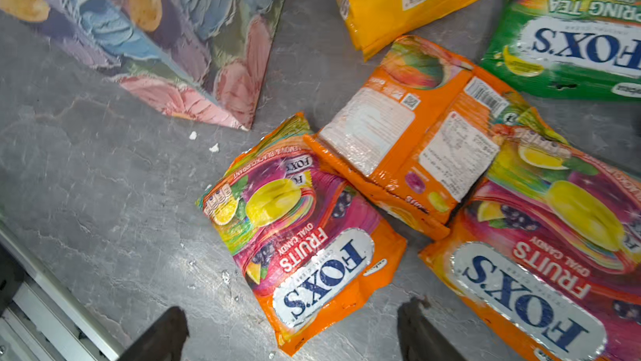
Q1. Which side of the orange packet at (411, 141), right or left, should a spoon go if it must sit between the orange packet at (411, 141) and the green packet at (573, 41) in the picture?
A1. Right.

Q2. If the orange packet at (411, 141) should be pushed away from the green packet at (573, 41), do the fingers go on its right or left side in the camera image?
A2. Right.

